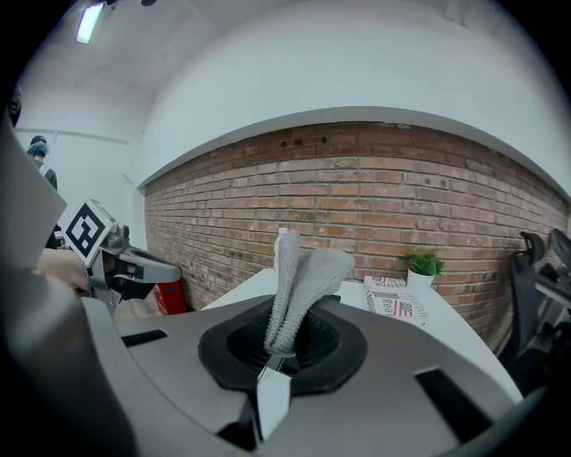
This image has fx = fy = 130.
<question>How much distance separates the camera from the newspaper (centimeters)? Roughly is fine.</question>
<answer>34 centimeters</answer>
